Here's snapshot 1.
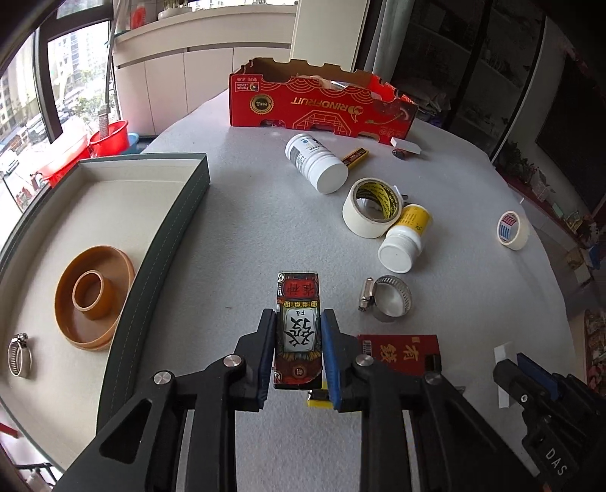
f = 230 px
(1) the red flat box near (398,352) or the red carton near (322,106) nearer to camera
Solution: The red flat box.
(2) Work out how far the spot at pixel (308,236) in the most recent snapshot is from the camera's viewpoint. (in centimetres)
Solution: 19.9 centimetres.
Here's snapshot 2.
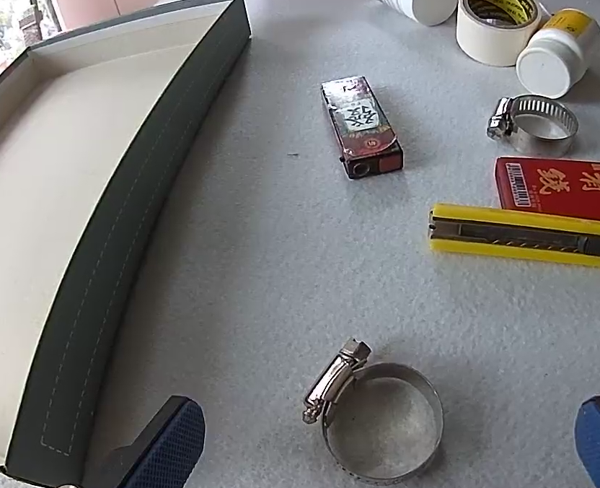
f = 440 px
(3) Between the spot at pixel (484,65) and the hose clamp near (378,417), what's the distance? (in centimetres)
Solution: 20.4 centimetres.
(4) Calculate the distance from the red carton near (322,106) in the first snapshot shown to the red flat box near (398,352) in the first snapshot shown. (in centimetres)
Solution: 32.5 centimetres.
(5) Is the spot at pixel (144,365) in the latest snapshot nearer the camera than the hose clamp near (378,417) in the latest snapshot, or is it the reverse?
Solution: The hose clamp near (378,417) in the latest snapshot.
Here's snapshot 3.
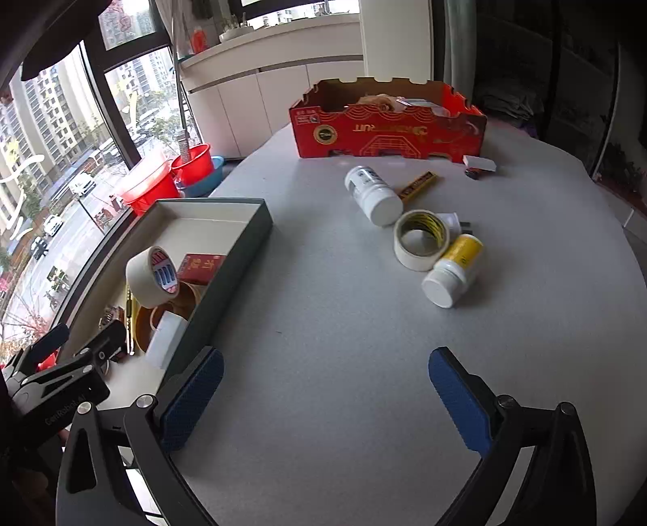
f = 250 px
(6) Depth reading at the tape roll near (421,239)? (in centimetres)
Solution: 24.0 centimetres.
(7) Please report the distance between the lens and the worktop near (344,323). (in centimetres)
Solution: 19.8 centimetres.
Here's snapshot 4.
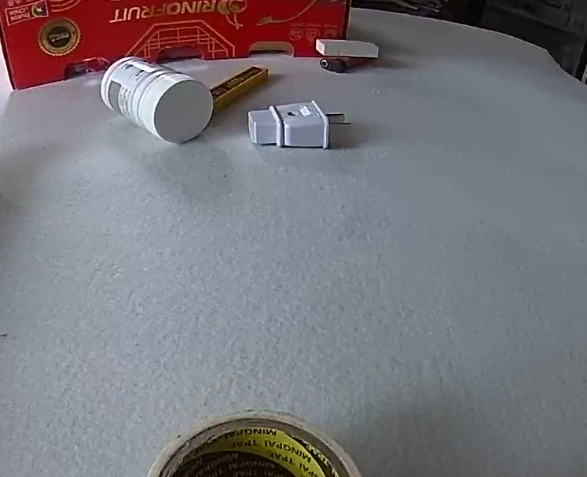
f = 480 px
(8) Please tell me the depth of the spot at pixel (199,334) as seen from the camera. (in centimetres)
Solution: 16.0 centimetres.
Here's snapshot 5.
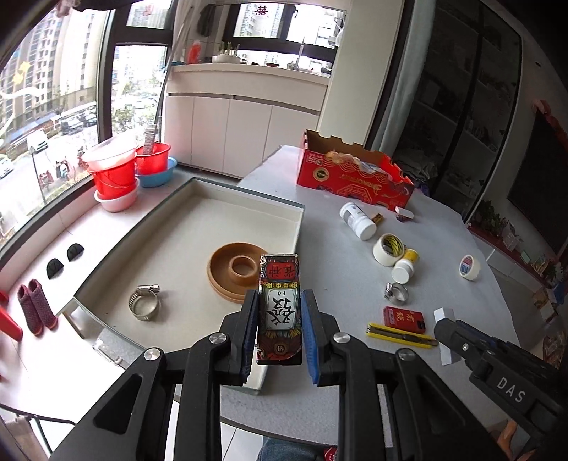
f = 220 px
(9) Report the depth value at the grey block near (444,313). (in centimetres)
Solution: 13.3 centimetres.
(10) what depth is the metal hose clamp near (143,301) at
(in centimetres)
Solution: 19.9 centimetres.
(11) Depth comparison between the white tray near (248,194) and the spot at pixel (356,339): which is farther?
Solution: The white tray near (248,194).
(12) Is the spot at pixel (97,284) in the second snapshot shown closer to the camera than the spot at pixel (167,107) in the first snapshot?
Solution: Yes.
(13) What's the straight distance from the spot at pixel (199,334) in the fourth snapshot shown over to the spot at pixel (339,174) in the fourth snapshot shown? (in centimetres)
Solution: 12.6 centimetres.
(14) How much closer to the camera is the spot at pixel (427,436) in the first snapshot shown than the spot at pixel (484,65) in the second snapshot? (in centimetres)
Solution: 17.9 centimetres.
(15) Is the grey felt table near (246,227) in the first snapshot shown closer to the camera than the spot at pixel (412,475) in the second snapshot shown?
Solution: No.
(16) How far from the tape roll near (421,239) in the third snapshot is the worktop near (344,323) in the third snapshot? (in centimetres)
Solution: 12.0 centimetres.
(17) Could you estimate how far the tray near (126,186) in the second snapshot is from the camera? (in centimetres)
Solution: 16.6 centimetres.
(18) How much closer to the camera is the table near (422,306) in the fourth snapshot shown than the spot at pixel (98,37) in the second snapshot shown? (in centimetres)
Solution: 11.0 centimetres.
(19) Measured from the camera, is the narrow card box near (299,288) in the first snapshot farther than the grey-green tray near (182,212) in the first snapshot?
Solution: No.
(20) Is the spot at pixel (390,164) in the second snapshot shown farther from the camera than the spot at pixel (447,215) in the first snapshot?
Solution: No.
